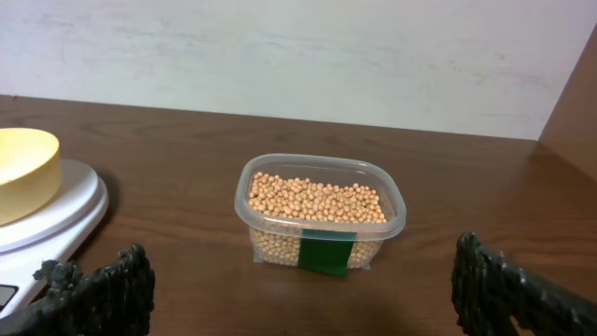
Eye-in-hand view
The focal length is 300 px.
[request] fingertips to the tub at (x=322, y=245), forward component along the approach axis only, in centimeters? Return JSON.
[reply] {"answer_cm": 14.3}
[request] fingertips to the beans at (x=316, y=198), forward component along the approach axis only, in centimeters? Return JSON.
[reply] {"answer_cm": 19.5}
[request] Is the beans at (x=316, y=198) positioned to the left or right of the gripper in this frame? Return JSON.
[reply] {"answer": "right"}
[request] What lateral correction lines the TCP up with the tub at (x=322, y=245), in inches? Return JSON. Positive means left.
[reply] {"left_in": -0.9}
